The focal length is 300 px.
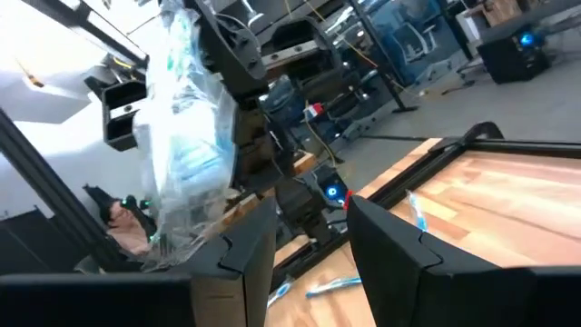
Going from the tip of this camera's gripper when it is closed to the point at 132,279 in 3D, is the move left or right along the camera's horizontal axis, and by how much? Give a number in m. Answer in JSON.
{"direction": "left", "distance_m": 0.029}

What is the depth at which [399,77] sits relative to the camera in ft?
16.364

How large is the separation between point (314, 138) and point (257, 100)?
4481 mm

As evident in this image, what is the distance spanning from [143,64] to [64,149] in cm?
171.8

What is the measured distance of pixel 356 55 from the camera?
4.833 metres

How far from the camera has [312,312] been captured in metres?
0.492

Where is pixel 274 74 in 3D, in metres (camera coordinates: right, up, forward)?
(-0.011, 0.069, 0.233)

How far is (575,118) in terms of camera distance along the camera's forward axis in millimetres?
1852

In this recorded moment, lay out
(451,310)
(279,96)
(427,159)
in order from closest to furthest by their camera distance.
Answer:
(451,310) < (427,159) < (279,96)

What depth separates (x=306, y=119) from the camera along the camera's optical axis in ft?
14.880

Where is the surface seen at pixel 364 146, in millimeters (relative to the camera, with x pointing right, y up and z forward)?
(1074, 207, 4210)

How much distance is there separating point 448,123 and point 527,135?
103.1cm

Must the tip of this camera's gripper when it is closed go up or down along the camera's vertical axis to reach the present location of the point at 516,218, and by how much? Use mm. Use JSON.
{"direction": "down", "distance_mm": 59}

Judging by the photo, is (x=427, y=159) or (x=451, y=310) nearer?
(x=451, y=310)

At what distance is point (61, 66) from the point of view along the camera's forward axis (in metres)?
3.282

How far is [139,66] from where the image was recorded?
10.098 ft

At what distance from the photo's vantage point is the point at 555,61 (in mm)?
2748

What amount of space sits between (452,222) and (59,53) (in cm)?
398.6

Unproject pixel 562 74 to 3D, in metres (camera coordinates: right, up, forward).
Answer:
(2.311, 0.735, 2.471)

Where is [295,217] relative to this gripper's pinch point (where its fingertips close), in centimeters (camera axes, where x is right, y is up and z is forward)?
(0.2, -9.4, 48.5)

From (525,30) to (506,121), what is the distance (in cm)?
101.7

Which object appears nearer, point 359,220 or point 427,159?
point 359,220

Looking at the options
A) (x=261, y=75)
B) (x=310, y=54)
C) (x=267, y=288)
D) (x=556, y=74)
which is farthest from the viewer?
(x=556, y=74)

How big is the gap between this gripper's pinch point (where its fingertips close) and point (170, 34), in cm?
13.1

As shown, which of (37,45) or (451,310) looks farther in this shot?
(37,45)

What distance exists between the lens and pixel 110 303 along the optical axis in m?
0.036

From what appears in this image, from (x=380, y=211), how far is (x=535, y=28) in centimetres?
365.6
